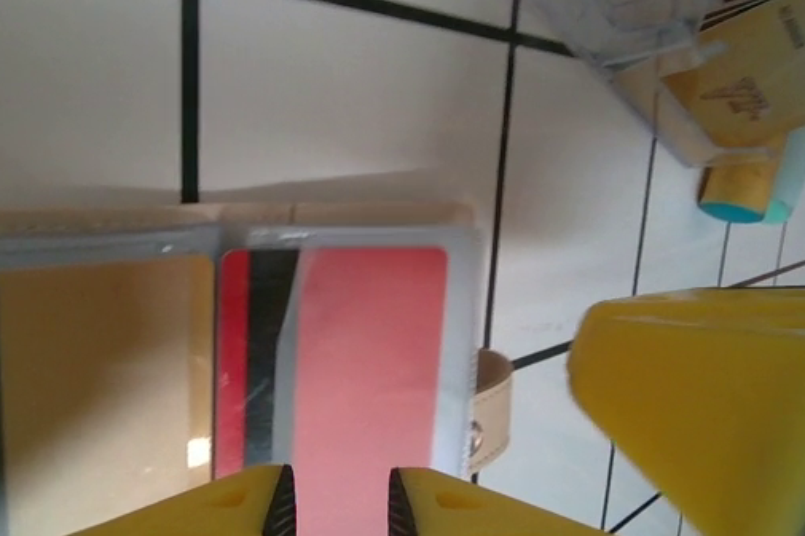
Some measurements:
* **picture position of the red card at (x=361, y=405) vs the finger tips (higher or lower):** Higher.
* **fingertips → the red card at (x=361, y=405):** 45mm.
